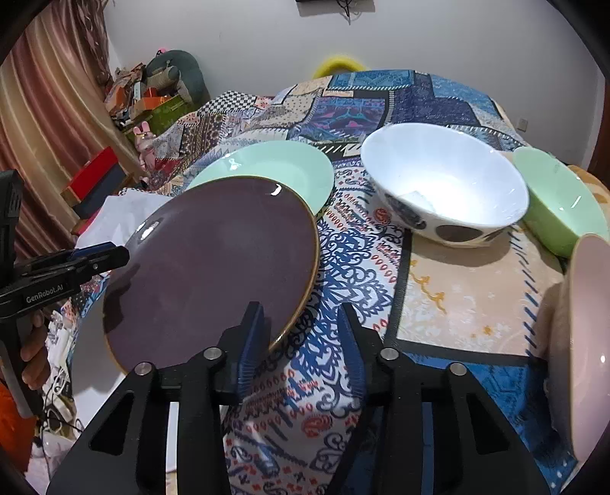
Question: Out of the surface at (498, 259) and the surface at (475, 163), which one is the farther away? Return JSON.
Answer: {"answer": "surface at (475, 163)"}

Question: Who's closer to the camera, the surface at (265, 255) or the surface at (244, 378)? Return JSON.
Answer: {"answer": "surface at (244, 378)"}

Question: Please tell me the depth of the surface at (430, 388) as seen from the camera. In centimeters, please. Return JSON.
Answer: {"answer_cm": 6.0}

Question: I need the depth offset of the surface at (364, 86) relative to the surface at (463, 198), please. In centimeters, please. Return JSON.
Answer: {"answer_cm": 34.5}

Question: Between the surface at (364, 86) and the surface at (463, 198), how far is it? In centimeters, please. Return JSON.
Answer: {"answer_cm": 54.1}

